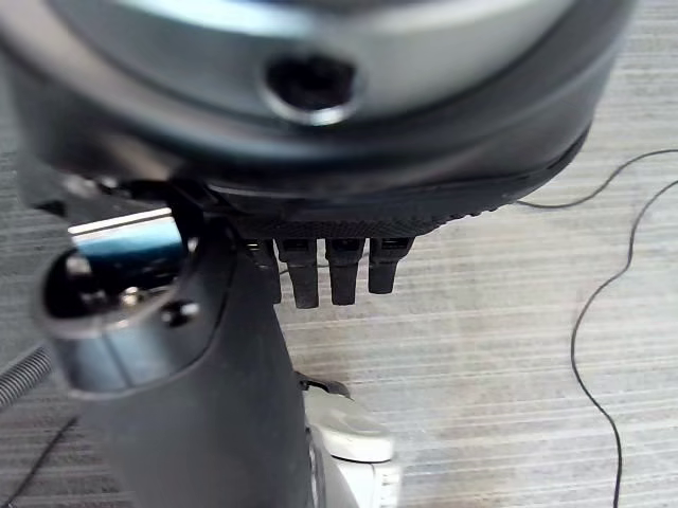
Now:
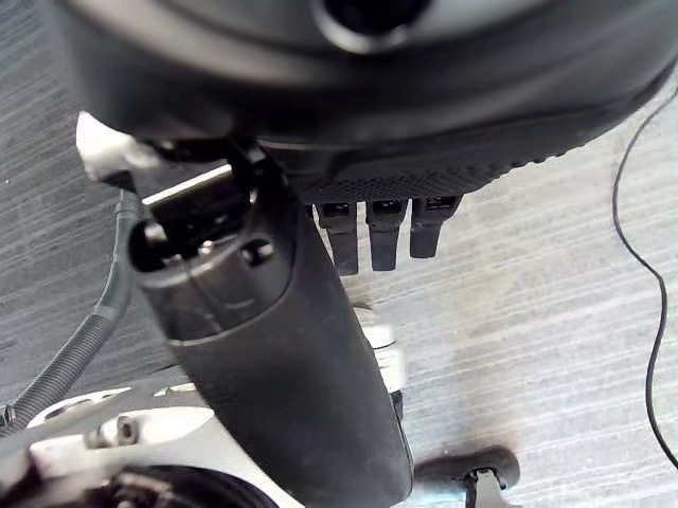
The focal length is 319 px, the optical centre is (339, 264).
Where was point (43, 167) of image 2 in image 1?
hidden
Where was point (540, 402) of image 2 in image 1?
out of view
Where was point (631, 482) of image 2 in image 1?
out of view
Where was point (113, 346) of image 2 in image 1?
hidden
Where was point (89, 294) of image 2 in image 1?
hidden
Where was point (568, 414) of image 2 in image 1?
out of view
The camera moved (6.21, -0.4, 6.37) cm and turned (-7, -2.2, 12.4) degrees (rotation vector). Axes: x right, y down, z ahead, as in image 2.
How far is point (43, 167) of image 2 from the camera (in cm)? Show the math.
In image 1: hidden, so can't triangulate
Estimated depth ≈ 73.5 cm
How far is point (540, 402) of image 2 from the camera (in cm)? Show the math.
In image 1: out of view, so can't triangulate
Estimated depth ≈ 55.2 cm
